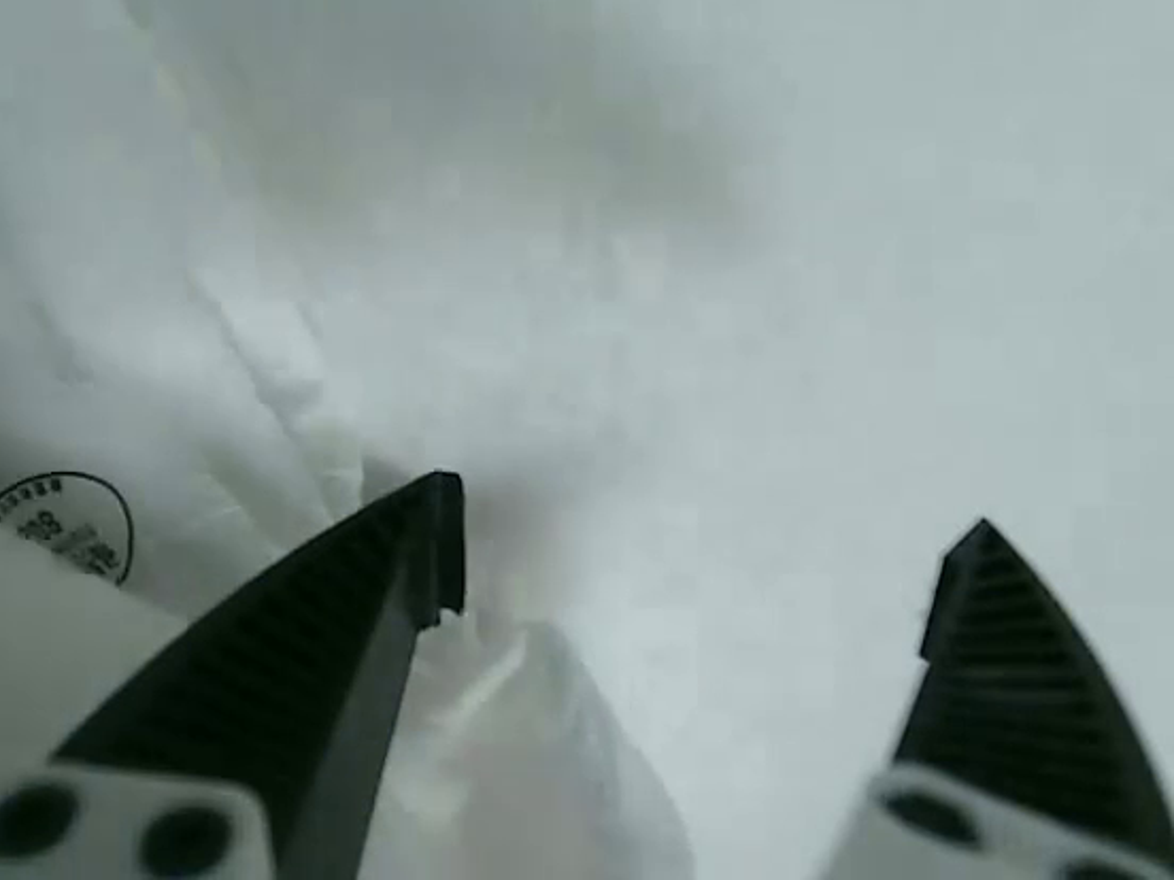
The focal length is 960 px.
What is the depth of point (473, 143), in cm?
15.3
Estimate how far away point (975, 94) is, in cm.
14.8
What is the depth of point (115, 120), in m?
0.15
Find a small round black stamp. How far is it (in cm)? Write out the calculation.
Pixel: (66, 526)
Opposite edges: (17, 482), (133, 548)
Size in the image = √((133 - 17)² + (548 - 482)²) = 133 px
Actual size ≈ 2.4 cm
Depth = focal length × actual size / size in the image = 960 × 2.4 / 133 = 17.3 cm
